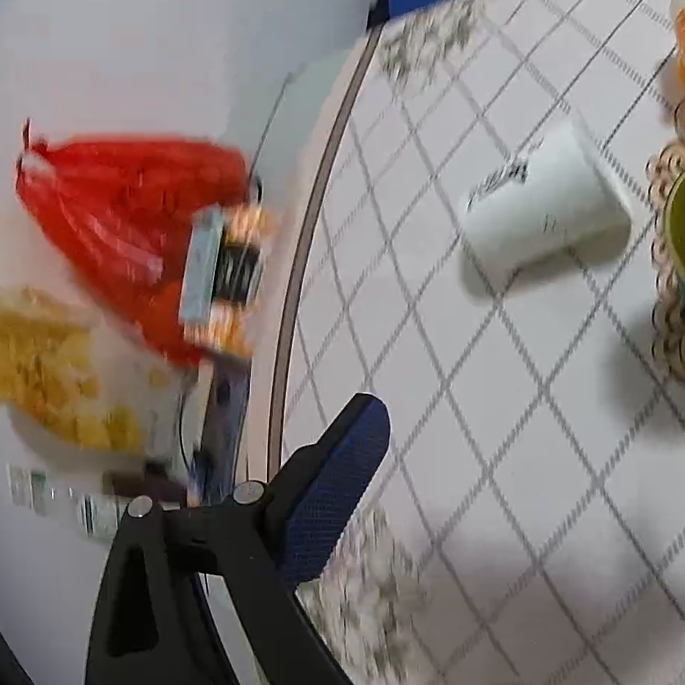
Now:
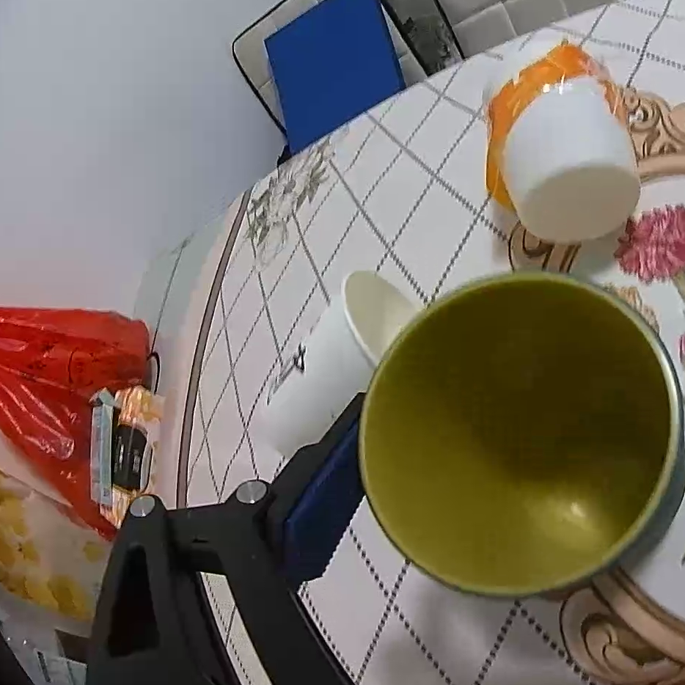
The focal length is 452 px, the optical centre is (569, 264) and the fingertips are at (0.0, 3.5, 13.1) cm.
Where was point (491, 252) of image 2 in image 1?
[659, 118]
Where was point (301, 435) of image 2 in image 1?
[503, 239]
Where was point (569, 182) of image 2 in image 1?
out of view
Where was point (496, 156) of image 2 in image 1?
out of view
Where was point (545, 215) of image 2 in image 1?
out of view
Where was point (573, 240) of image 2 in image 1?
out of view
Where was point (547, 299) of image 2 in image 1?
out of view
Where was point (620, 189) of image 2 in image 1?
out of view
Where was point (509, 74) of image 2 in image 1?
out of view
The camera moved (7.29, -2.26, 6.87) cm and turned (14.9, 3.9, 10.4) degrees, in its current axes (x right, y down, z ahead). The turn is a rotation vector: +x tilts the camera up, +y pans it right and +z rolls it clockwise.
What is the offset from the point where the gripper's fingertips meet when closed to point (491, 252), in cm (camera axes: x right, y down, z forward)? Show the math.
Same point in image 1: (659, 118)
Lens distortion: small
Without the rotation = (659, 118) rotated by (-14.9, -3.9, -10.4) degrees = (608, 230)
Disparity in x = 608 − 491 = 117 px
Pixels from centre = 608 − 569 = 39 px
Depth = (focal length × move right − pixels from centre × move ahead) ÷ disparity = (452 × 7.29 − 39 × 6.87) ÷ 117 = (3295.08 − 267.93) ÷ 117 = 3027.15 ÷ 117 = 25.9 cm
Right of the camera = (x − centre x) × depth ÷ focal length = (491 − 569) × 25.9 ÷ 452 = -4.5 cm
Down from the camera = (y − centre y) × depth ÷ focal length = (252 − 264) × 25.9 ÷ 452 = -0.7 cm
From the fingertips = (right, down, depth) − fingertips = (-4.5, -0.7, 25.9) − (0.0, 3.5, 13.1) = (-4.5, -4.2, 12.8) cm
Would the fingertips close on that exact spot? no
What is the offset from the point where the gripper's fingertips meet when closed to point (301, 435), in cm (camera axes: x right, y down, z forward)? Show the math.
Same point in image 1: (503, 239)
Lens distortion: too large to triangulate
Estimated depth ≈ 16.8 cm
Right of the camera ≈ -12.2 cm
Down from the camera ≈ 7.8 cm
From the fingertips = (right, down, depth) − fingertips = (-12.2, 7.8, 16.8) − (0.0, 3.5, 13.1) = (-12.2, 4.3, 3.7) cm
Would the fingertips close on that exact spot? no
